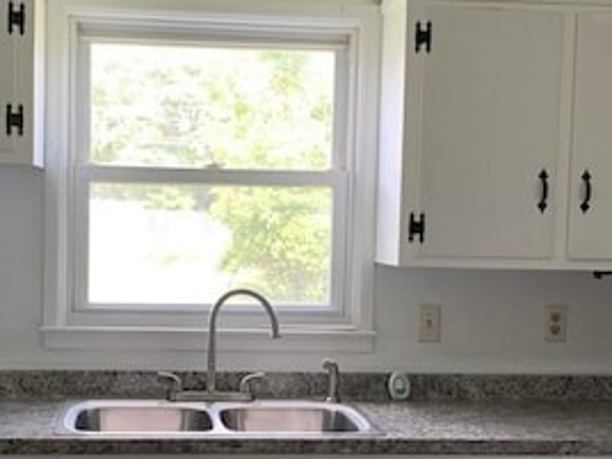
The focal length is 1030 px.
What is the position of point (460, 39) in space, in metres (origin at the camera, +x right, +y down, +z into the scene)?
(0.43, -0.53, 2.92)

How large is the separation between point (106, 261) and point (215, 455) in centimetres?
92

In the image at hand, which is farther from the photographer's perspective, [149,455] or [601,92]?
[601,92]

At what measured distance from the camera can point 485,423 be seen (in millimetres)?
2825

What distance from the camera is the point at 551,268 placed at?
2.95 metres

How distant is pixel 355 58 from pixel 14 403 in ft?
4.86

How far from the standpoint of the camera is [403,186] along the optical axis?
9.58 feet

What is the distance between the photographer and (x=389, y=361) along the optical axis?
322 centimetres

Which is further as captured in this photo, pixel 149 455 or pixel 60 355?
pixel 60 355

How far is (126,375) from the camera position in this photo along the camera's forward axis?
307 centimetres

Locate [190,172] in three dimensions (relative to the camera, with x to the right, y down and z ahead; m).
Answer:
(-0.36, -0.18, 3.22)

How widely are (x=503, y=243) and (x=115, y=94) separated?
1264 mm

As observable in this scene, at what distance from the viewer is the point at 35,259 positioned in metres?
3.07

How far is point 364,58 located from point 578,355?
3.81 ft

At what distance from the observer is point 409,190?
2.92 m

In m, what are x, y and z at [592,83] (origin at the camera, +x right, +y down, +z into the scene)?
(0.81, -0.41, 2.96)

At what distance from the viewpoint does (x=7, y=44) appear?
8.93 ft

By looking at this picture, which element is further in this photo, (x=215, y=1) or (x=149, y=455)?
(x=215, y=1)

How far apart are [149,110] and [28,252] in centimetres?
58

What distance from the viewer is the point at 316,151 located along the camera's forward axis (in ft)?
10.8

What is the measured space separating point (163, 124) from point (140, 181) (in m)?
0.19
